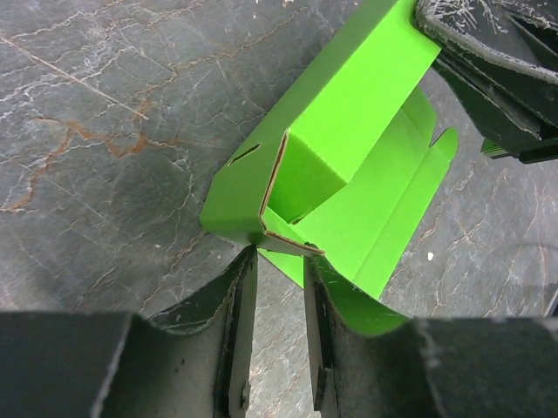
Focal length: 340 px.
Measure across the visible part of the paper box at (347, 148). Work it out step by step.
Actual size ≈ 12.2 cm
Edge pixels: (278, 267), (416, 31)
Size in the image = √((416 - 278)² + (267 - 31)²) = 273 px
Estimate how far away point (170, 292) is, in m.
0.149
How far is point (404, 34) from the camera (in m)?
0.113
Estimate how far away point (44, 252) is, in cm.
12.5
